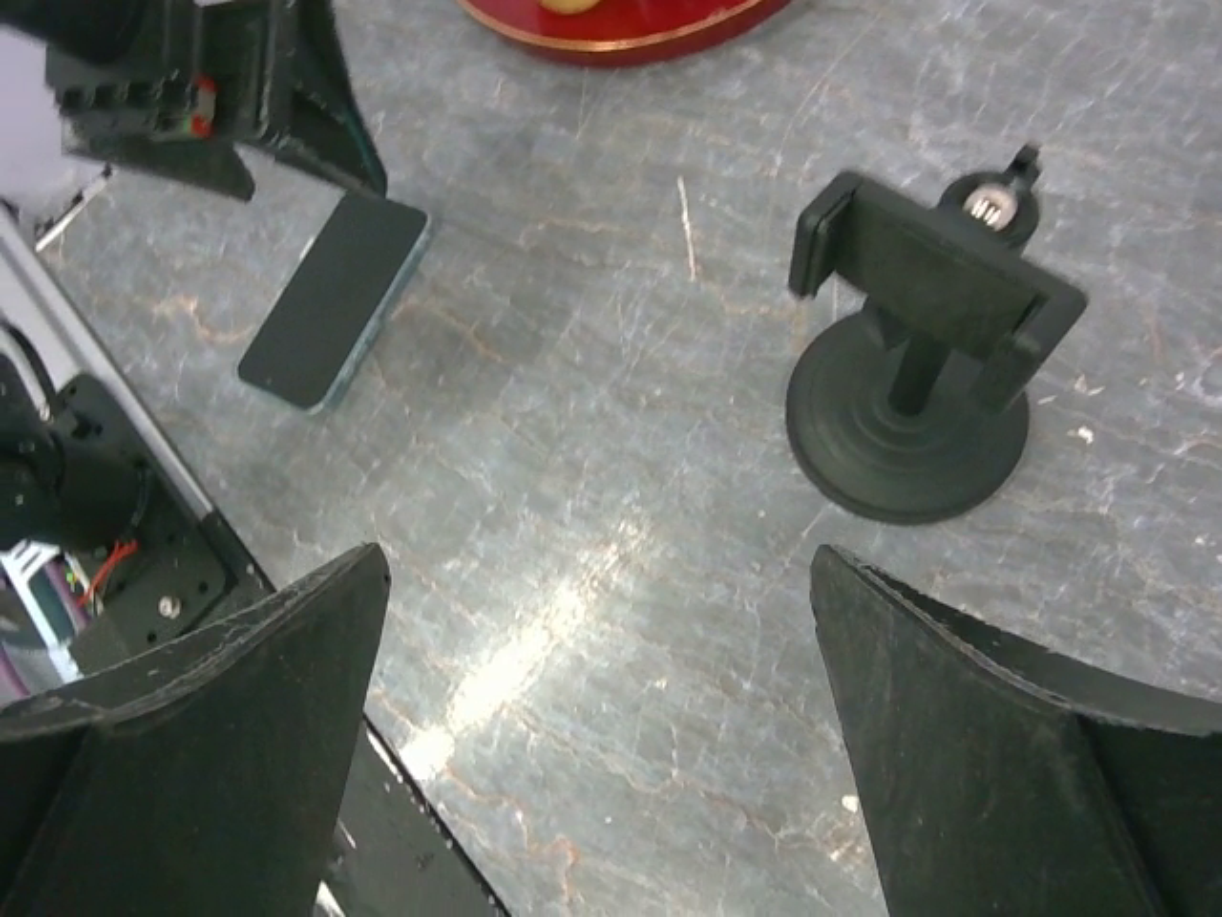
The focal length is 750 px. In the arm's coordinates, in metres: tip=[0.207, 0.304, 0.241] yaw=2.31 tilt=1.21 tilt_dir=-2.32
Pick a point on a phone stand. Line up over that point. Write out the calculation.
Phone stand: at (905, 405)
Spot straight below the gripper: (707, 654)
Error right in the picture ≈ 0.100 m
Error up in the picture ≈ 0.107 m
Picture right, in the arm's axes = (cos(yaw), sin(yaw)) = (cos(2.31), sin(2.31)) = (-0.674, 0.739)
Picture up, in the arm's axes = (-sin(yaw), cos(yaw)) = (-0.739, -0.674)
Move = error right × picture right + error up × picture up = 0.100 × (-0.674, 0.739) + 0.107 × (-0.739, -0.674) = (-0.146, 0.002) m
Target = tip + move = (0.207, 0.304) + (-0.146, 0.002) = (0.061, 0.306) m
Distance to move = √((-0.146)² + 0.002²) = 0.146 m
Lined up before the move (within 0.02 m)? 0.146 ≥ 0.02, so no
